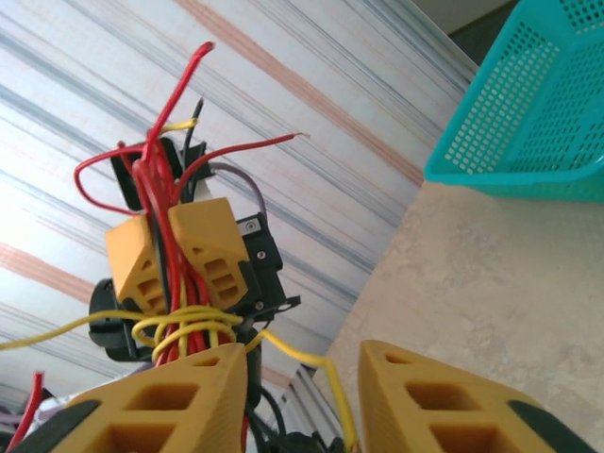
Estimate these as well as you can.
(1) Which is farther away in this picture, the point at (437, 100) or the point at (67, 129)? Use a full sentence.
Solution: Seen from the camera, of the point at (437, 100) and the point at (67, 129) the further one is the point at (437, 100).
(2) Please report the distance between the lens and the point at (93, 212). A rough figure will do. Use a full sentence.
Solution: From the viewpoint of this photo, the point at (93, 212) is 64 cm away.
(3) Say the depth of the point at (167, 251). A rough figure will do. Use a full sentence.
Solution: The point at (167, 251) lies at roughly 15 cm from the camera.
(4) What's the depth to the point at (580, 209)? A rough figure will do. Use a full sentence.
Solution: From the lens, the point at (580, 209) is about 43 cm away.
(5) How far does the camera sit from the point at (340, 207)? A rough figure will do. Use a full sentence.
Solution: In camera coordinates, the point at (340, 207) has a depth of 78 cm.
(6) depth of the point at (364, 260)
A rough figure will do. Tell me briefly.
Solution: The depth at the point at (364, 260) is 81 cm.
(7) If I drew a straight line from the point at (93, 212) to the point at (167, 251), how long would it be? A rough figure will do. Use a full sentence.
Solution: distance from the point at (93, 212) to the point at (167, 251) is roughly 57 cm
